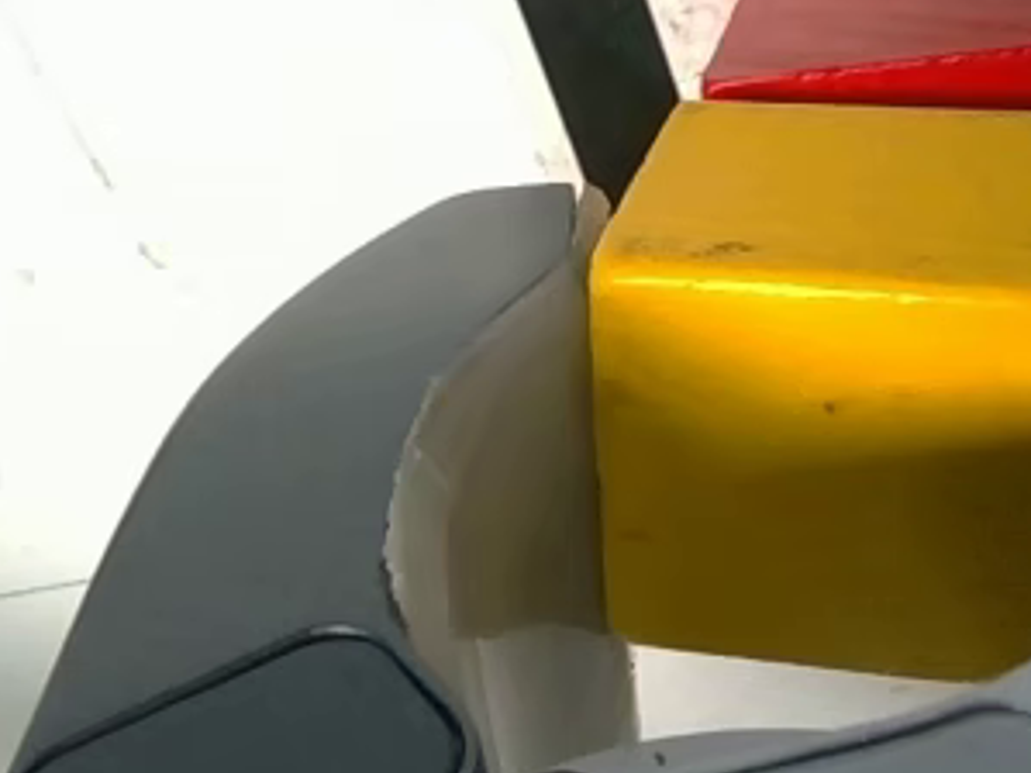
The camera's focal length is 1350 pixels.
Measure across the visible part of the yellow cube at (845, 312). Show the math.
True size: about 5.4 cm
Opposite edges: (832, 666), (854, 104)
Apparent size = sqrt((854 - 832)^2 + (666 - 104)^2) = 562 px
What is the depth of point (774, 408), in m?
0.110
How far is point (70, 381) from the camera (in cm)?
24.2
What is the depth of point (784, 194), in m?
0.118
